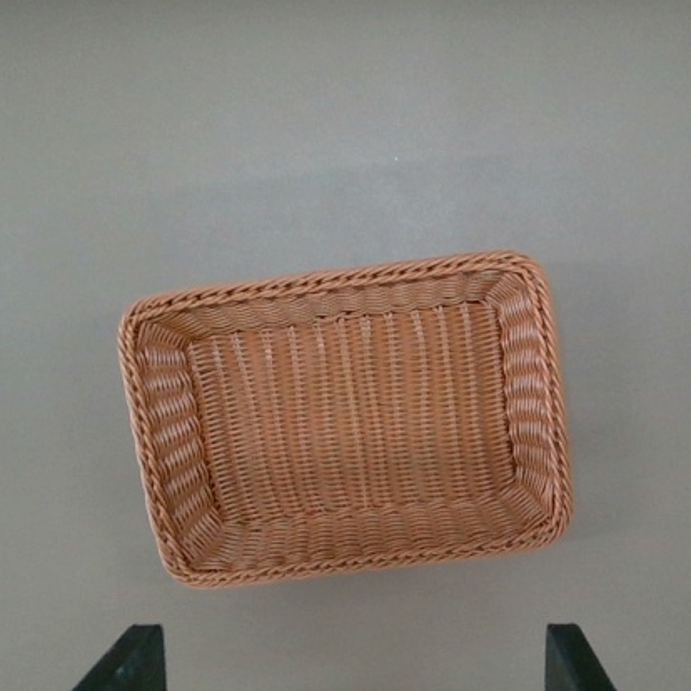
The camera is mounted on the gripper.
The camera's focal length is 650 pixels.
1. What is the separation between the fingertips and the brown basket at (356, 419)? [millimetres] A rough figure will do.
406 mm
